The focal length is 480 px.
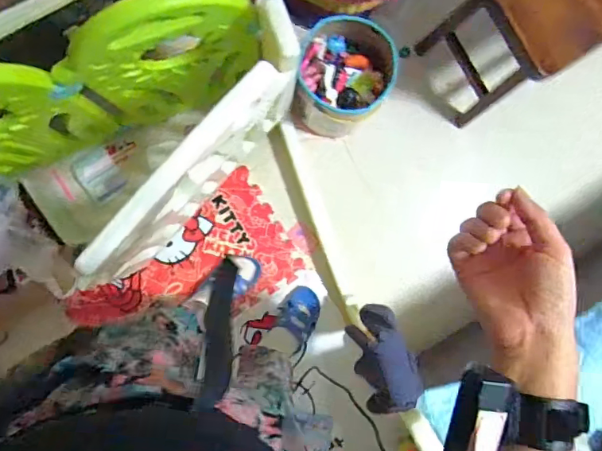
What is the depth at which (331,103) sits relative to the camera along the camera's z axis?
110.5cm

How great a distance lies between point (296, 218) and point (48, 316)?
0.68 meters

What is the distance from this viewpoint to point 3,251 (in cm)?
111.3

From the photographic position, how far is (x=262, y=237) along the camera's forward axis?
1.31 m

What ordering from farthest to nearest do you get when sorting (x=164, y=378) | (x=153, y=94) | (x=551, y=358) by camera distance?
(x=153, y=94) > (x=164, y=378) > (x=551, y=358)

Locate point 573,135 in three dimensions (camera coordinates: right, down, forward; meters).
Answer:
(0.826, -0.272, 1.424)

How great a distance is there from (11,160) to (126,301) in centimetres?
43.9

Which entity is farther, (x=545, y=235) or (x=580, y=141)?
(x=580, y=141)

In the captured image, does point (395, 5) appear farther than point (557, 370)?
Yes

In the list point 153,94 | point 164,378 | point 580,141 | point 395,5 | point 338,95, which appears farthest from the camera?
point 395,5

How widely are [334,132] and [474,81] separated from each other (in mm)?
393

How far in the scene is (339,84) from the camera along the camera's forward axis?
110.6 cm

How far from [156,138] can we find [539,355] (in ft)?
3.79

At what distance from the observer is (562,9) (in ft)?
3.19

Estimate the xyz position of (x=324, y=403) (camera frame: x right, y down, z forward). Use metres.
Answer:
(0.066, 0.506, 1.342)

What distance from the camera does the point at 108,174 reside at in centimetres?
129.4

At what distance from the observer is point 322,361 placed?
1289 mm

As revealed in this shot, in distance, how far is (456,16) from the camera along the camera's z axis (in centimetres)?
116.1

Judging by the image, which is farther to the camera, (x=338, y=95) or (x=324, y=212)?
(x=324, y=212)

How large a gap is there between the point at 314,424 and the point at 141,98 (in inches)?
39.18

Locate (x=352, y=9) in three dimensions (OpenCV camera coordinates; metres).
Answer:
(0.123, -0.511, 1.136)

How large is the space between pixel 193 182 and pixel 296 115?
1.427 ft

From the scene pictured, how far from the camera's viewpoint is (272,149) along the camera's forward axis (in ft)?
4.25
